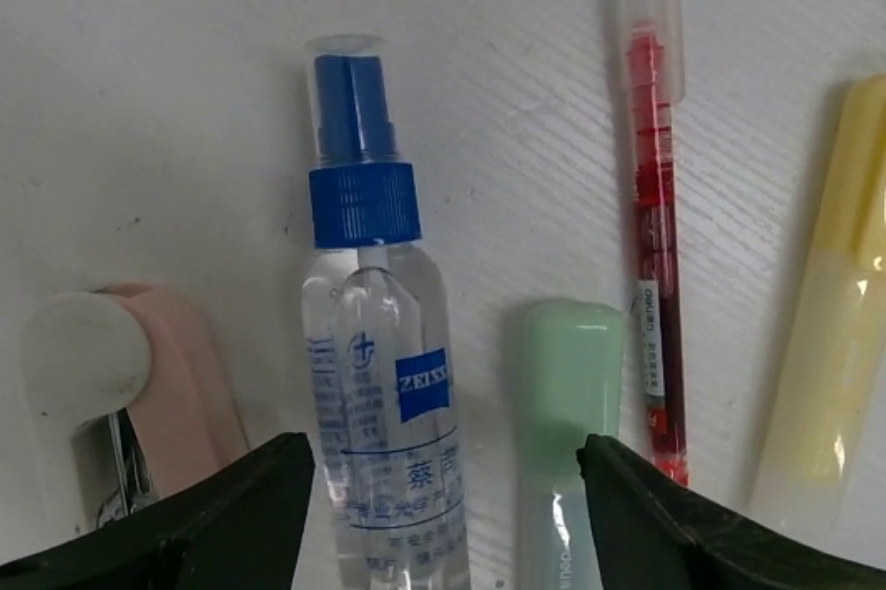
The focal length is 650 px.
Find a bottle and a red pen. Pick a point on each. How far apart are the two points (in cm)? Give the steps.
Bottle: pixel (373, 304), depth: about 13.3 cm
Red pen: pixel (654, 77), depth: about 14.8 cm
Difference in the image plane: about 8.2 cm
Depth difference = 14.8 - 13.3 = 1.5 cm
Total distance = sqrt(difference in the image plane^2 + depth difference^2) = sqrt(8.2^2 + 1.5^2) = 8.3 cm
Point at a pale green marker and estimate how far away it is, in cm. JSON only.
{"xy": [569, 391], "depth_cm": 15.7}
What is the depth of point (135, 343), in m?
0.131
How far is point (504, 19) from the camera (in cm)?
14.6
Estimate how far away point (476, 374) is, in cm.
16.6
